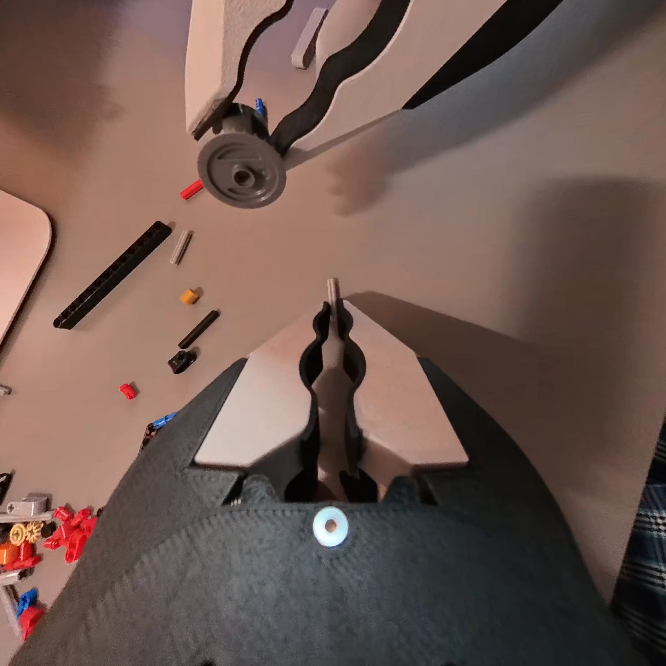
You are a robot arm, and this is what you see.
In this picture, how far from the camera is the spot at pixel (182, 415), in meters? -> 0.075 m
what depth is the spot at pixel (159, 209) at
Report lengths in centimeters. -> 19.3 cm
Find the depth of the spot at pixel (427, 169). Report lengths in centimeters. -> 15.4 cm
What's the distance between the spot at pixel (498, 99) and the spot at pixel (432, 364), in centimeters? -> 15.8 cm
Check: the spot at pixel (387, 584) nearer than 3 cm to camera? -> no
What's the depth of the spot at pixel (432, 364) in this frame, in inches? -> 3.6 in
